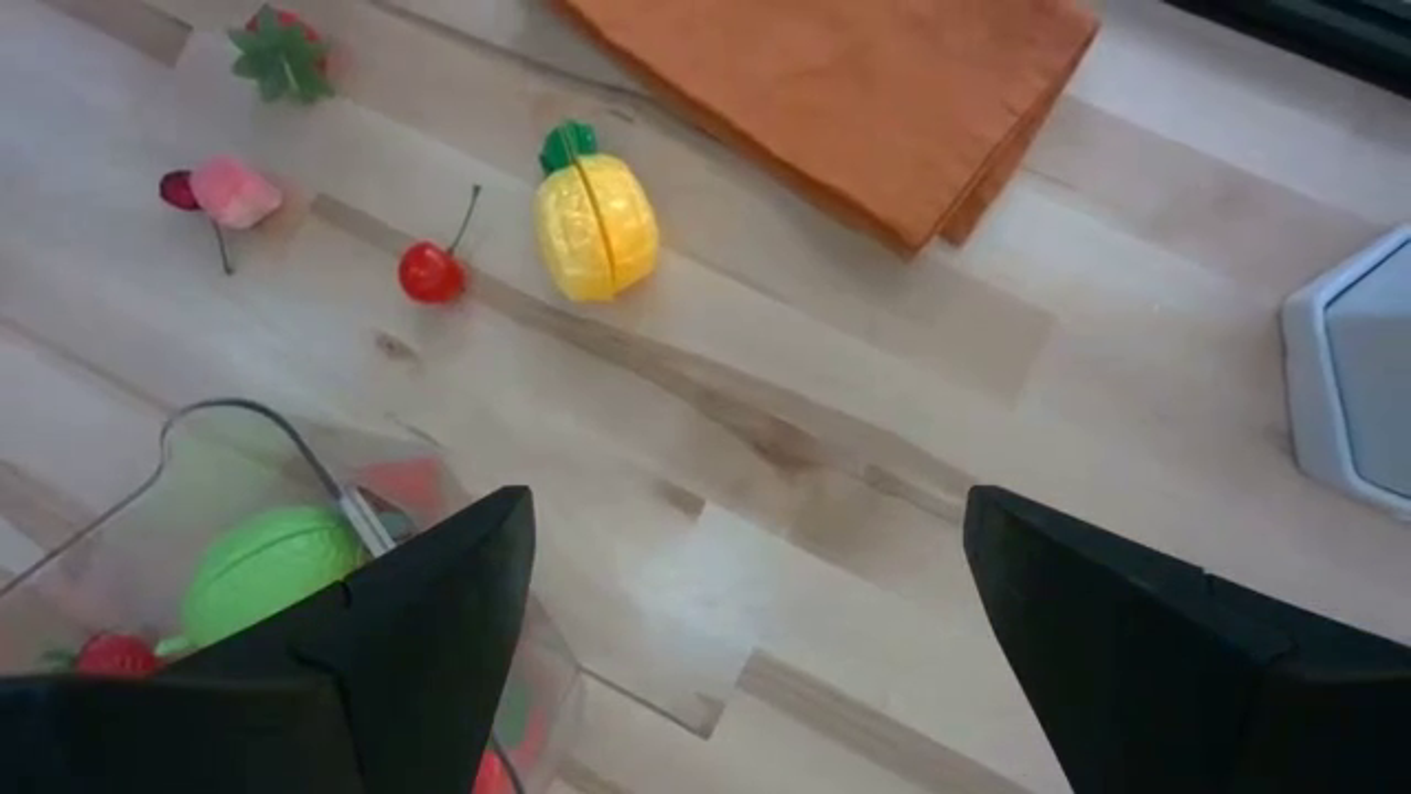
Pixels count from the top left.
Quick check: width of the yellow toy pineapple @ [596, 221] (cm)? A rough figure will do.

4 cm.

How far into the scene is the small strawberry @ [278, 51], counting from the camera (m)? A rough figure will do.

0.31 m.

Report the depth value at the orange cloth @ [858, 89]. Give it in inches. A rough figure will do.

12 in.

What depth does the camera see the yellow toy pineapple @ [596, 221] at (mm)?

270 mm.

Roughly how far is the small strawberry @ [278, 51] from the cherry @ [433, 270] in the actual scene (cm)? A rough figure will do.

12 cm.

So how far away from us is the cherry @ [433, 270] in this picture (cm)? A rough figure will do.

30 cm.

